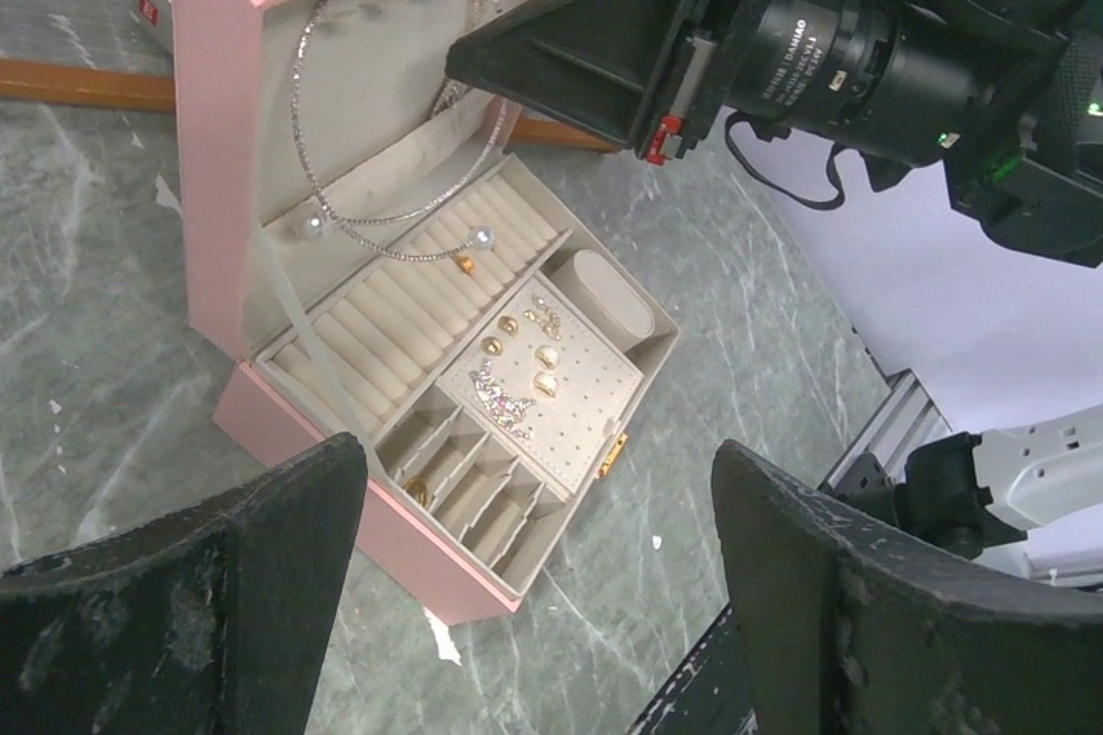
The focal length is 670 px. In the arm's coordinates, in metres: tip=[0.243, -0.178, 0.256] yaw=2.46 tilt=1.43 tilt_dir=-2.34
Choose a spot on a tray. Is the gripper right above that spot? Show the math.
Tray: pixel (375, 327)
Where the gripper would land: (278, 604)
Offset right in the image ≈ 0.005 m
Offset up in the image ≈ 0.129 m
Image right, in the arm's axes = (cos(yaw), sin(yaw)) = (cos(2.46), sin(2.46)) = (-0.777, 0.630)
Image up, in the arm's axes = (-sin(yaw), cos(yaw)) = (-0.630, -0.777)
Move = offset right · image right + offset up · image up = 0.005 · (-0.777, 0.630) + 0.129 · (-0.630, -0.777) = (-0.085, -0.097) m
New position = tip + move = (0.243, -0.178) + (-0.085, -0.097) = (0.158, -0.275) m
Distance to move = √((-0.085)² + (-0.097)²) = 0.129 m
Lined up (within 0.02 m)? 0.129 ≥ 0.02, so no
